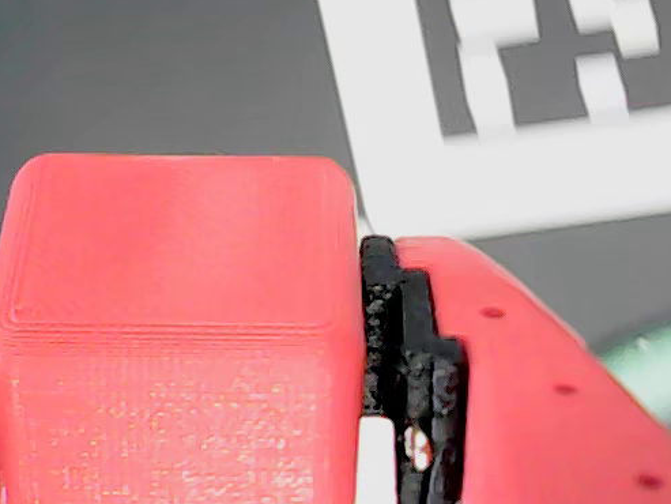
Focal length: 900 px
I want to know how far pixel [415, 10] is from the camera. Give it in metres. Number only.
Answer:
0.232
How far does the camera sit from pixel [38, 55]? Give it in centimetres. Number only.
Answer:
23.7
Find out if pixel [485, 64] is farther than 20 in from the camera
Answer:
no
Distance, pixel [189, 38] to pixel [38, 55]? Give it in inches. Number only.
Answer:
1.6
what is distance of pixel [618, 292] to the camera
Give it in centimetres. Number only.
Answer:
26.0
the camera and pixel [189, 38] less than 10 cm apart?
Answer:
no
